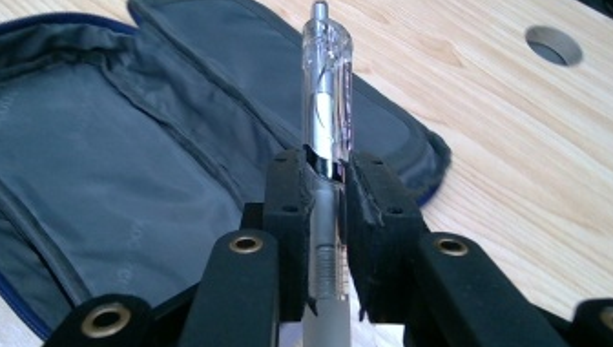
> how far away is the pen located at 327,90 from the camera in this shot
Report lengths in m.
~0.105m
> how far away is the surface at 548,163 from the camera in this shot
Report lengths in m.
~0.271m
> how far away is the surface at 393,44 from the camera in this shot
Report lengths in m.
~0.310m
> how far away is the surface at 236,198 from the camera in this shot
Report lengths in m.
~0.207m
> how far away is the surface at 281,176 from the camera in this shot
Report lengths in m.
~0.090m
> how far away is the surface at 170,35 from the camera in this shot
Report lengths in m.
~0.221m
